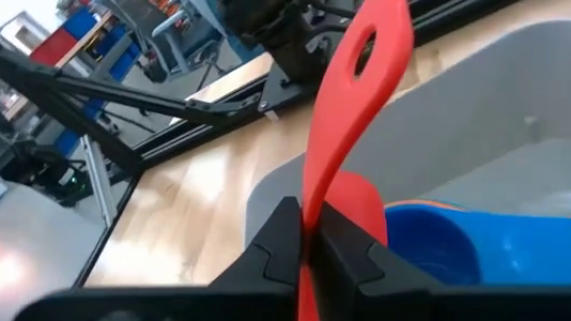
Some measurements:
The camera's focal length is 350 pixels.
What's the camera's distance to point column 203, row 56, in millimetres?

around 2446mm

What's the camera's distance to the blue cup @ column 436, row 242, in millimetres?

around 155mm

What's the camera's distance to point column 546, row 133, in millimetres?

around 211mm

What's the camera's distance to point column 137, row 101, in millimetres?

around 471mm

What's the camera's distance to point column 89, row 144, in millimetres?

around 546mm

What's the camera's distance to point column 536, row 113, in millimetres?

around 205mm

